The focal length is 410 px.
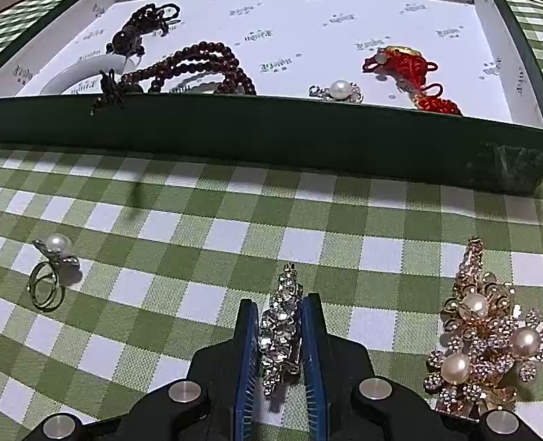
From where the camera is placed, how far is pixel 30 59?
256 mm

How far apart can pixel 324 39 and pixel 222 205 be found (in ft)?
0.46

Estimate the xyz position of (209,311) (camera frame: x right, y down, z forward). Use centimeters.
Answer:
(-2.1, 3.1, 13.5)

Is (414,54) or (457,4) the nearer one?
(414,54)

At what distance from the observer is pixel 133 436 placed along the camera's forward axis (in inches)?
2.54

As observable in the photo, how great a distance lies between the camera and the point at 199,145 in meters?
0.17

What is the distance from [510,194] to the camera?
0.15 metres

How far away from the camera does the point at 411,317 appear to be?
4.94 inches

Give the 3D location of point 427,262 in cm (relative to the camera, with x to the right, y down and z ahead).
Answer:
(5.5, 1.5, 13.7)

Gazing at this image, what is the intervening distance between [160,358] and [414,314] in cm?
8.4

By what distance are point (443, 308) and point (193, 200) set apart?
0.342 feet

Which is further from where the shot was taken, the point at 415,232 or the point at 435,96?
the point at 435,96

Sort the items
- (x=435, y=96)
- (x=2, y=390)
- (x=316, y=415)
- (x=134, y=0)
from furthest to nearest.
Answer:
(x=134, y=0)
(x=435, y=96)
(x=2, y=390)
(x=316, y=415)

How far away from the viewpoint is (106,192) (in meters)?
0.18

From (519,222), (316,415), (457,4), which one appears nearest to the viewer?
(316,415)

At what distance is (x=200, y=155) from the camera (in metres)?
0.18

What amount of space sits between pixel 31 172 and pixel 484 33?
0.959 ft

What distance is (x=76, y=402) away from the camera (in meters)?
0.12

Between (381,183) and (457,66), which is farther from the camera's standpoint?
(457,66)

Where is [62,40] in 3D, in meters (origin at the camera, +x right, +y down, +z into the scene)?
(-0.173, -0.146, 0.284)

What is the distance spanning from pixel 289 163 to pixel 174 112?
0.171 feet

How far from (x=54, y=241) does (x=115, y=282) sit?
0.098ft

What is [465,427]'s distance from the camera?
2.67 inches
